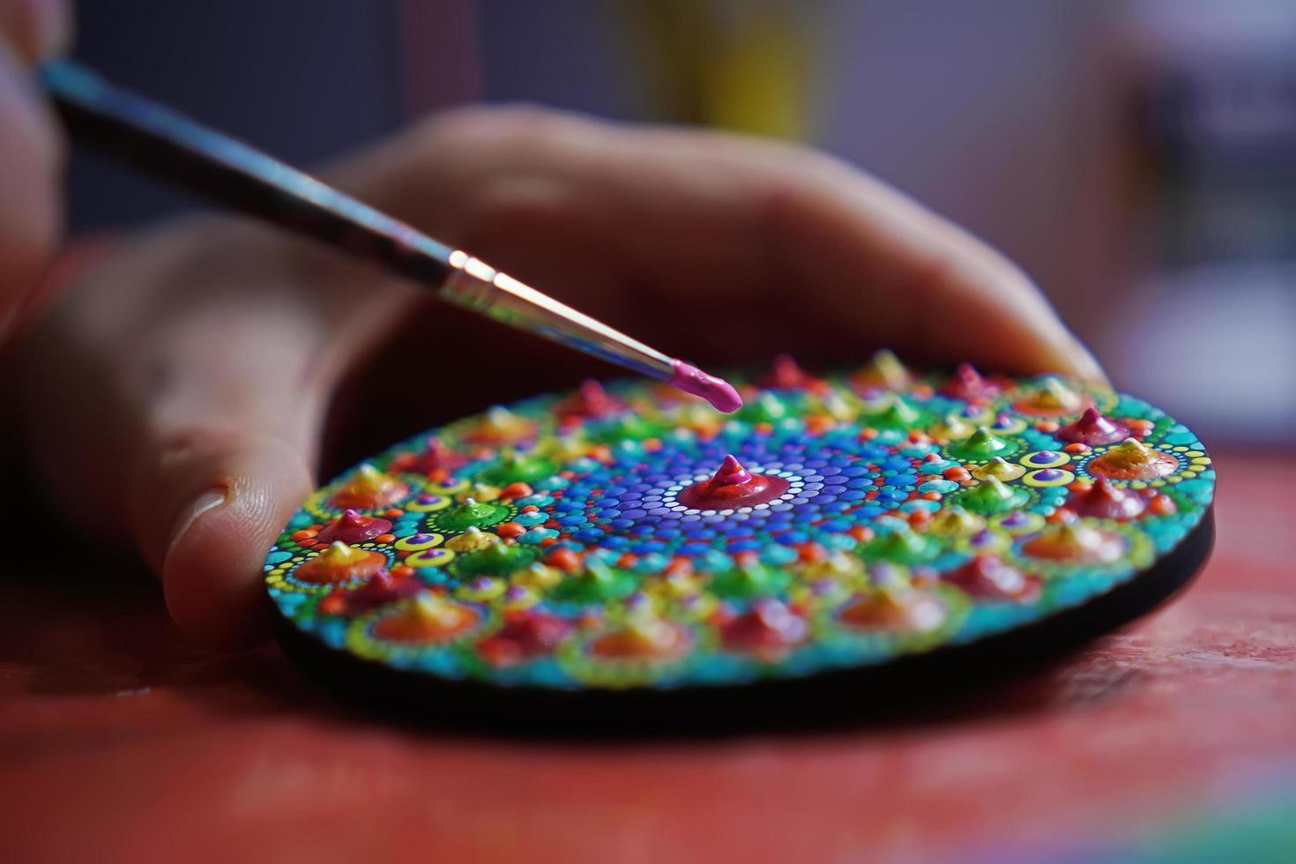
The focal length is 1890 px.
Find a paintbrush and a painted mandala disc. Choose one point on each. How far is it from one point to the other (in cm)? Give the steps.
Paintbrush: pixel (336, 221), depth ≈ 19.6 cm
Painted mandala disc: pixel (739, 534), depth ≈ 16.9 cm
Difference across the image ≈ 5.1 cm
Depth difference = 19.6 - 16.9 = 2.7 cm
Total distance = √(difference across the image² + depth difference²) = √(5.1² + 2.7²) = 5.8 cm
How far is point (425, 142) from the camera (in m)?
0.245
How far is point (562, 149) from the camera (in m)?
0.243
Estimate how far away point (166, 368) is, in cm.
21.7
